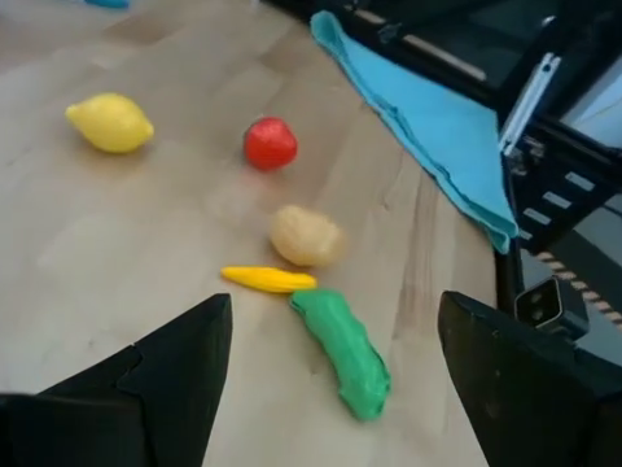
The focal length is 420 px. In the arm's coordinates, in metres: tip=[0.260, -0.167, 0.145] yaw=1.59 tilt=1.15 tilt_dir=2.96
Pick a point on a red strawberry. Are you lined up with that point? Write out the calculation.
Red strawberry: pixel (270, 136)
Spot straight below the gripper: (187, 465)
Gap right in the image ≈ 0.020 m
Gap up in the image ≈ 0.243 m
Image right, in the arm's axes = (cos(yaw), sin(yaw)) = (cos(1.59), sin(1.59)) = (-0.019, 1.000)
Image up, in the arm's axes = (-sin(yaw), cos(yaw)) = (-1.000, -0.019)
Move = gap right * image right + gap up * image up = 0.020 * (-0.019, 1.000) + 0.243 * (-1.000, -0.019) = (-0.243, 0.015) m
Goal = tip + move = (0.260, -0.167) + (-0.243, 0.015) = (0.017, -0.152) m
Distance to move = sqrt((-0.243)^2 + 0.015^2) = 0.243 m
Lined up (within 0.02 m)? 0.243 >= 0.02, so no
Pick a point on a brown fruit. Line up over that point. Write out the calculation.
Brown fruit: pixel (306, 238)
Spot straight below the gripper: (187, 465)
Gap right in the image ≈ 0.054 m
Gap up in the image ≈ 0.146 m
Image right, in the arm's axes = (cos(yaw), sin(yaw)) = (cos(1.59), sin(1.59)) = (-0.019, 1.000)
Image up, in the arm's axes = (-sin(yaw), cos(yaw)) = (-1.000, -0.019)
Move = gap right * image right + gap up * image up = 0.054 * (-0.019, 1.000) + 0.146 * (-1.000, -0.019) = (-0.147, 0.051) m
Goal = tip + move = (0.260, -0.167) + (-0.147, 0.051) = (0.113, -0.116) m
Distance to move = sqrt((-0.147)^2 + 0.051^2) = 0.156 m
Already lined up (within 0.02 m)? 0.156 >= 0.02, so no
